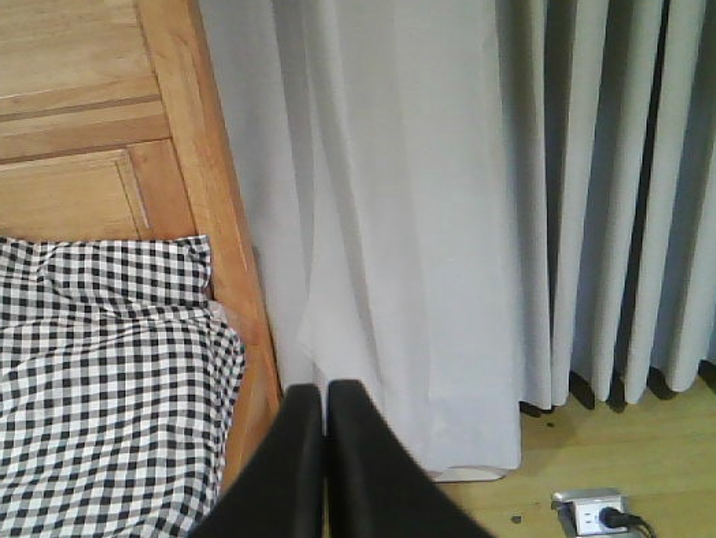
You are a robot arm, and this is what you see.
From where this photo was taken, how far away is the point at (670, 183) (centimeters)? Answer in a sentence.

Measured from the camera, the point at (670, 183) is 115.2 centimeters away.

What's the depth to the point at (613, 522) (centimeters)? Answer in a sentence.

The camera is separated from the point at (613, 522) by 117.0 centimeters.

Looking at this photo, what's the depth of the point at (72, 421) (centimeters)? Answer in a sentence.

The point at (72, 421) sits 75.7 centimeters from the camera.

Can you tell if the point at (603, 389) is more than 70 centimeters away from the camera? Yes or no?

yes

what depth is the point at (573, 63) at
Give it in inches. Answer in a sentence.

Along the camera's viewing axis, the point at (573, 63) is 41.3 inches out.

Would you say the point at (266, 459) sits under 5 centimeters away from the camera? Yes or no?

no

